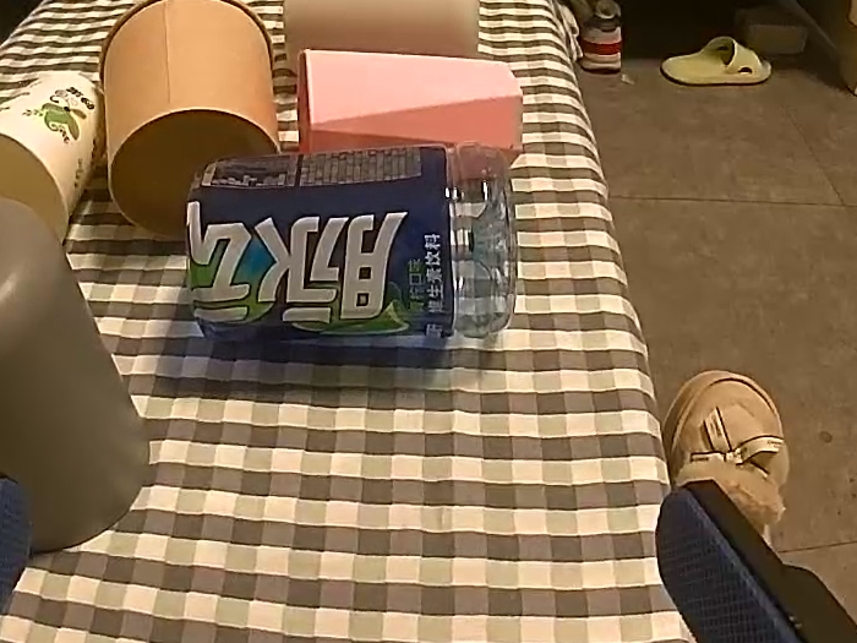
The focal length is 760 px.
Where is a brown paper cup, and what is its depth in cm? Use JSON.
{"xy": [186, 66], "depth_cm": 29.6}
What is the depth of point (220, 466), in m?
0.248
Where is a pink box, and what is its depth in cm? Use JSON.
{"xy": [356, 99], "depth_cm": 30.6}
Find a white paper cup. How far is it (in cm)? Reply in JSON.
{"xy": [29, 154], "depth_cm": 29.2}
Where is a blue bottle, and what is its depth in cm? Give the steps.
Pixel: (397, 243)
Edge pixels: (187, 242), (514, 242)
Apparent span = 514 - 187 = 327 px
Physical span ≈ 10.6 cm
Distance = focal length * physical span / apparent span = 760 * 10.6 / 327 = 24.6 cm
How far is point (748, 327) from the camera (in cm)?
92.1
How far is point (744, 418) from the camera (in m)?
0.578
